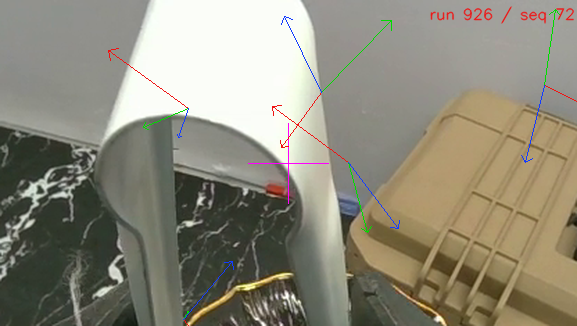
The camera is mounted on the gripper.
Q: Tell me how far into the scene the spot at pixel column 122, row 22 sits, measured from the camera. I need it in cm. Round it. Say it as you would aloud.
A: Seventy centimetres.
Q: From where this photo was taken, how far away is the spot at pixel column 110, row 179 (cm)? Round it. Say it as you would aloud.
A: Nine centimetres.
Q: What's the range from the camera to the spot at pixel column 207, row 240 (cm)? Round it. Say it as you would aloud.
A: Sixty-eight centimetres.
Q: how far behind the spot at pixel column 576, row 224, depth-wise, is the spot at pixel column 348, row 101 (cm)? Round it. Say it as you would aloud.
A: Twenty-two centimetres.
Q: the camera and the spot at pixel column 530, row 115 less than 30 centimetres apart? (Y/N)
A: N.
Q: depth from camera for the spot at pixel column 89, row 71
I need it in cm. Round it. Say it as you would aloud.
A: Seventy-five centimetres.
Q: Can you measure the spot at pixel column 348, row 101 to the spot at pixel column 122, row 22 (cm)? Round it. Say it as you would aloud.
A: Twenty-seven centimetres.
